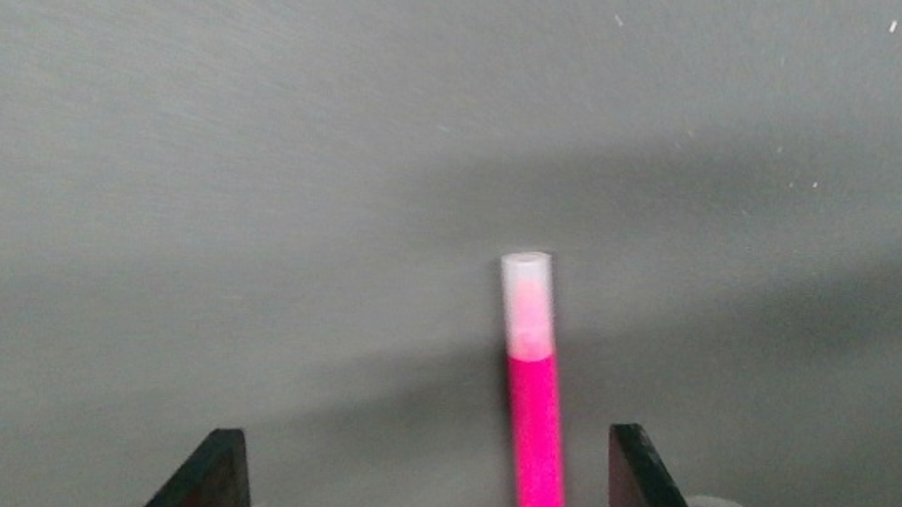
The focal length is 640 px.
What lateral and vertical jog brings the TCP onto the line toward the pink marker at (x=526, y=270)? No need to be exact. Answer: right: 3 cm, up: 4 cm
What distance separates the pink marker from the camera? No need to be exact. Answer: 23 cm
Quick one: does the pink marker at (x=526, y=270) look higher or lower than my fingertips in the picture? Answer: higher
